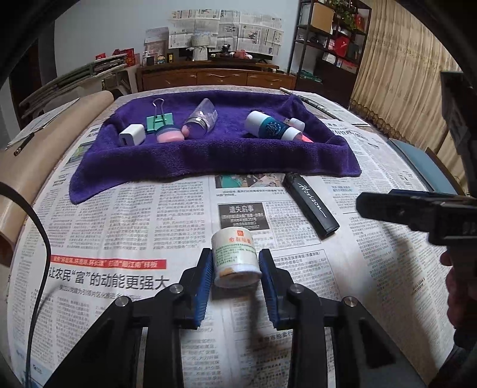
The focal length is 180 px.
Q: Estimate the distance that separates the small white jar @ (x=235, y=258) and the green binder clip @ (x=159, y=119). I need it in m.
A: I get 0.243 m.
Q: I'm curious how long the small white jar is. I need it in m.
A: Approximately 0.041 m.
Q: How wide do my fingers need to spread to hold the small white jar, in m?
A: 0.027 m wide.
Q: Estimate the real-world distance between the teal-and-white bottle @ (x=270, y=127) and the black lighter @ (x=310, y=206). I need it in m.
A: My estimate is 0.115 m.
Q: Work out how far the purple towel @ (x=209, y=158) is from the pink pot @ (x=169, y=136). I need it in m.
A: About 0.071 m, straight-line.
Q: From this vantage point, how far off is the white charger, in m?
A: The depth is 0.194 m.
